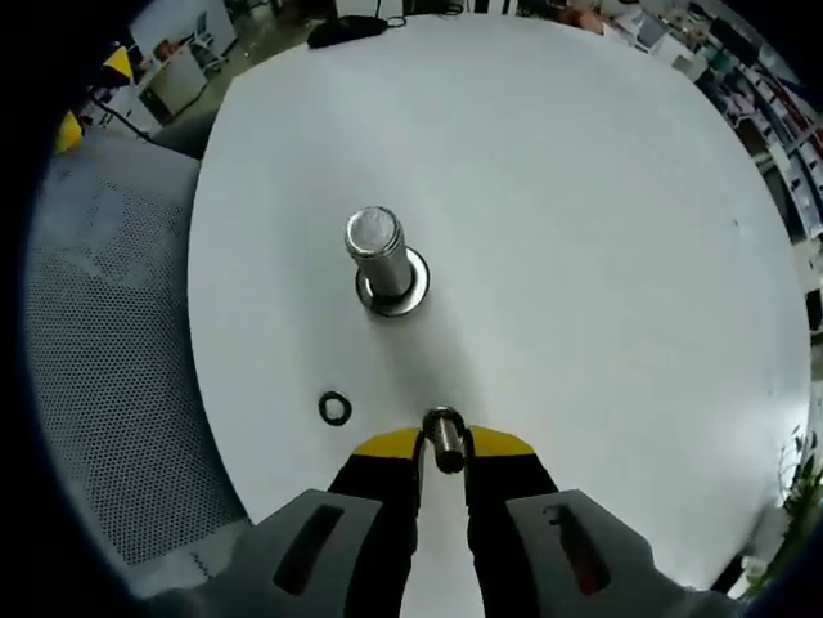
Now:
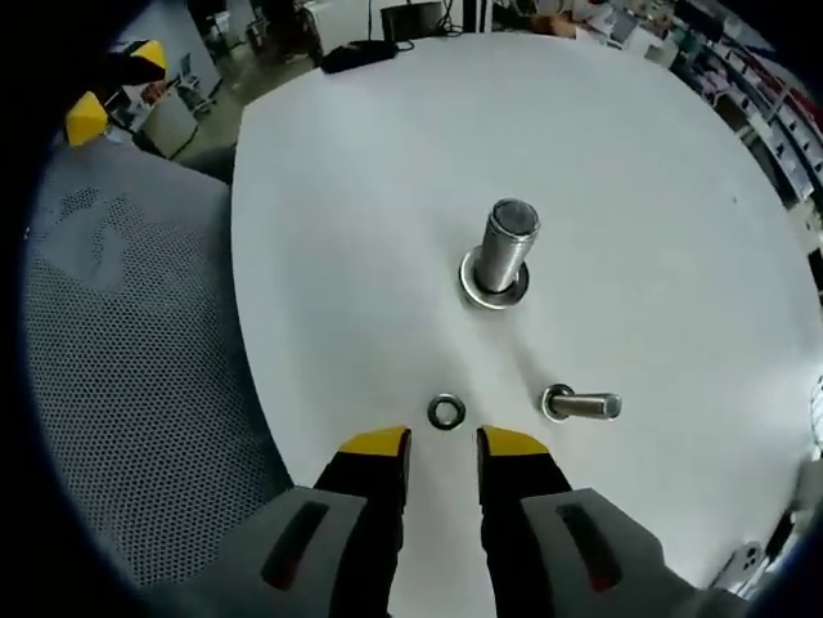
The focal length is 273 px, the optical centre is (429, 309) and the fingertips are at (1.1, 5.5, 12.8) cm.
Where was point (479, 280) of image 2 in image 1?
[373, 288]
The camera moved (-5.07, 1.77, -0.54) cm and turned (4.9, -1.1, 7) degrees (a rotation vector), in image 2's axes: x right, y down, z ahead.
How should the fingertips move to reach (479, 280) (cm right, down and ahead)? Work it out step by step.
In image 1: (373, 288)
Lens distortion: small
Without the rotation = (373, 288) rotated by (-4.9, 1.1, -7) degrees = (378, 318)
Disparity in x = 378 - 479 = -101 px
Pixels from centre = 378 - 429 = -51 px
Depth = (focal length × move right - pixels from centre × move ahead) / disparity = (273 × (-5.07) - (-51) × (-0.54)) / (-101) = (-1384.11 - 27.54) / (-101) = -1411.65 / (-101) = 14.0 cm
Right of the camera = (x - centre x) × depth / focal length = (479 - 429) × 14.0 / 273 = 2.6 cm
Down from the camera = (y - centre y) × depth / focal length = (280 - 309) × 14.0 / 273 = -1.5 cm
From the fingertips = (right, down, depth) - fingertips = (2.6, -1.5, 14.0) - (1.1, 5.5, 12.8) = (1.5, -7.0, 1.2) cm
Would the fingertips close on that exact spot? no
